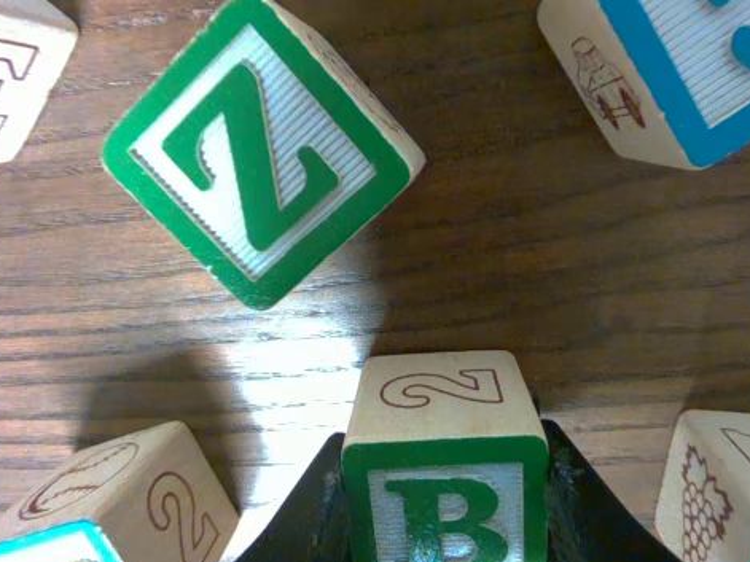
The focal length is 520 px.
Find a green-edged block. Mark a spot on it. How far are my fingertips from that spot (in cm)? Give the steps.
Where the fingertips would meet: pixel (428, 474), depth ≈ 9.5 cm
Green-edged block: pixel (263, 156), depth ≈ 6.4 cm
Ahead = object depth - fingertip depth = 6.4 - 9.5 = -3.1 cm
Right of the fingertips ≈ -2.0 cm
Down from the fingertips ≈ -5.1 cm
Distance = √(ahead² + right² + down²) = √((-3.1)² + (-2.0)² + (-5.1)²) = 6.3 cm
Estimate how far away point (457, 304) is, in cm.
10.1
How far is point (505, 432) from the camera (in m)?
0.07
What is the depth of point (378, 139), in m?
0.06
